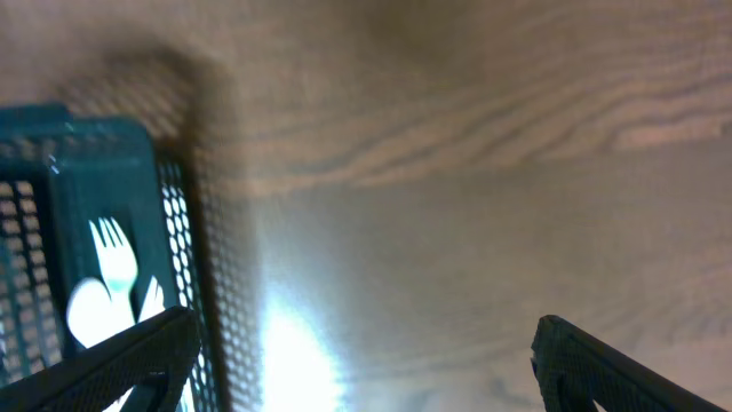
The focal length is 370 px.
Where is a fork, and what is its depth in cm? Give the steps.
Position in the image: (118, 262)
Opposite edges: (102, 276), (136, 267)
Size in the image = √((136 − 102)² + (276 − 267)²) = 35 px
Real size ≈ 2.6 cm
Distance = focal length × real size ÷ size in the image = 370 × 2.6 ÷ 35 = 27.5 cm
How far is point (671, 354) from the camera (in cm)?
32.9
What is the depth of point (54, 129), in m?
0.195
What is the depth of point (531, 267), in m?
0.314
